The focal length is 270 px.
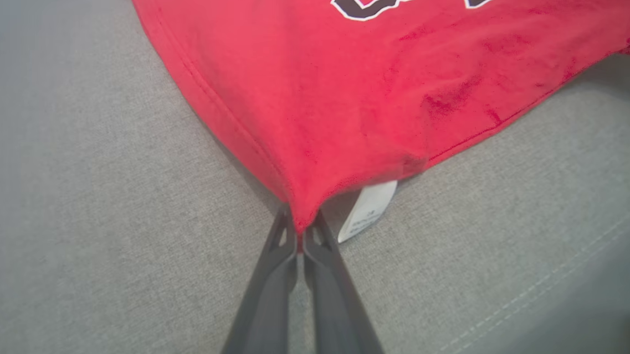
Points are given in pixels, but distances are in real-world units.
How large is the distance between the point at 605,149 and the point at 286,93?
19.8cm

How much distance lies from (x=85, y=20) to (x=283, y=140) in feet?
0.850

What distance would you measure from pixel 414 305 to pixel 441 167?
74 mm

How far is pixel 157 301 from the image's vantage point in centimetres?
12.9

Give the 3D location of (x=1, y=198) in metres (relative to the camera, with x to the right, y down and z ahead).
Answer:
(-0.196, 0.014, 0.155)

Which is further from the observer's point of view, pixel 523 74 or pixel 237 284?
pixel 523 74

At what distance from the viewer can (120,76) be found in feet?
0.630

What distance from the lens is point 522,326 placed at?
0.442 feet

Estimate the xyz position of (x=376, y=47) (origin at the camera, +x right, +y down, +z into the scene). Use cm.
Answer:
(3.9, -8.2, 17.3)

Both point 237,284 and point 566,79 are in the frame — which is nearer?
point 237,284

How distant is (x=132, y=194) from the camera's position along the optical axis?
150mm

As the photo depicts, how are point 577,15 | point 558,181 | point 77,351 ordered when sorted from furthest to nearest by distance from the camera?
point 577,15, point 558,181, point 77,351

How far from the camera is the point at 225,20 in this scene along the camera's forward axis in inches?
7.02

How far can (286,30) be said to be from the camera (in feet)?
0.571

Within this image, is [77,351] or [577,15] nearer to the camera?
[77,351]

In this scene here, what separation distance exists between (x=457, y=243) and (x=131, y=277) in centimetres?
16.6

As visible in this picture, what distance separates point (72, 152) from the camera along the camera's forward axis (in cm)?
16.5

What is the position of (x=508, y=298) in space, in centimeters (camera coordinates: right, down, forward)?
(9.6, 6.1, 13.8)

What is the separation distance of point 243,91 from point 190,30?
0.078 meters

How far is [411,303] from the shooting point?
0.438 ft

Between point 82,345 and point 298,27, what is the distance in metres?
0.211

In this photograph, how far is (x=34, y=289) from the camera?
13.1 centimetres

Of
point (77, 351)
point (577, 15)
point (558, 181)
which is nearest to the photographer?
point (77, 351)
